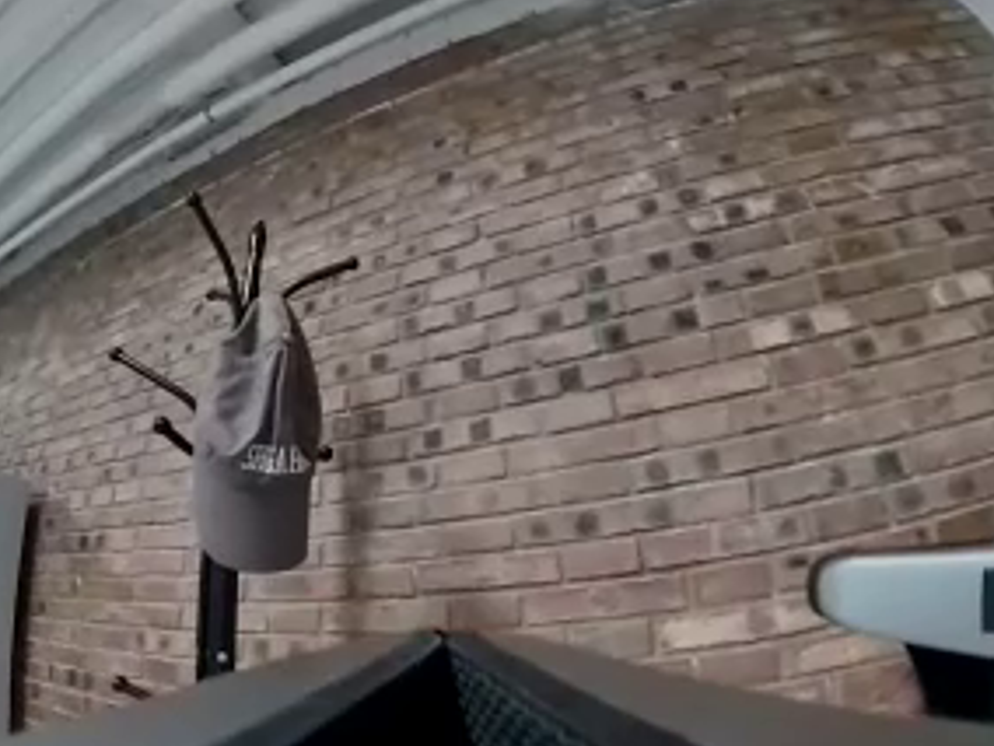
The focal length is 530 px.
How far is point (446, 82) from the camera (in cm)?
130.8
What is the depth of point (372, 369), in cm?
104.4
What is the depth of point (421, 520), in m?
0.89
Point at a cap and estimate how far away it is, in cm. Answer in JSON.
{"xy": [260, 401], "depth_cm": 49.2}
